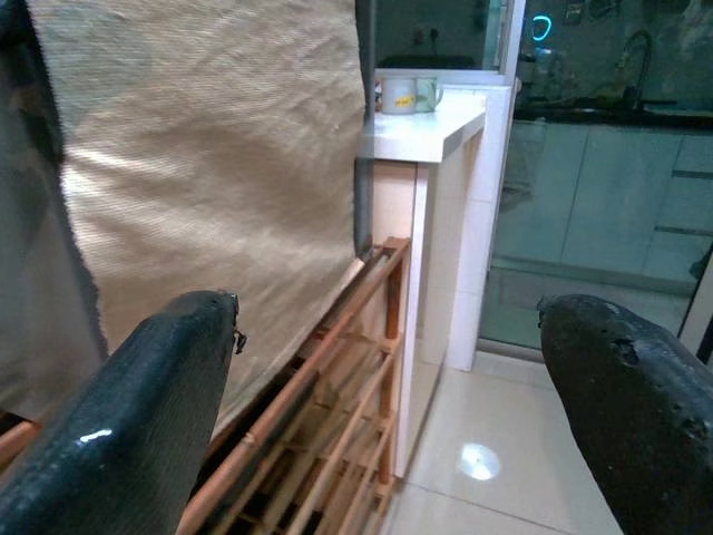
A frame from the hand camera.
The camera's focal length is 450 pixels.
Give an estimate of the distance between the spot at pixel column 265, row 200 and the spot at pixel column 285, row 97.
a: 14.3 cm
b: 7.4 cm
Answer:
b
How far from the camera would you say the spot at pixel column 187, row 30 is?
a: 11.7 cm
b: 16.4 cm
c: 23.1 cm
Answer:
c
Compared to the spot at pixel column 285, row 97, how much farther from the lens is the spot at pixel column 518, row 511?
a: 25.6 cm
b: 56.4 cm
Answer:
b
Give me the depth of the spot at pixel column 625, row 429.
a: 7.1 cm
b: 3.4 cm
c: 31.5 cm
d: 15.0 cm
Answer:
a
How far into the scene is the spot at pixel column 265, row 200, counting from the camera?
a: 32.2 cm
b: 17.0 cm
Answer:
a
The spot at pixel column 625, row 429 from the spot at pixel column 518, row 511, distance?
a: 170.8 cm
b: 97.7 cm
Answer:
b
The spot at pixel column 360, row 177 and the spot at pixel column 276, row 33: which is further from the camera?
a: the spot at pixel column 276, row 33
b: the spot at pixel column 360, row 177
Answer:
b
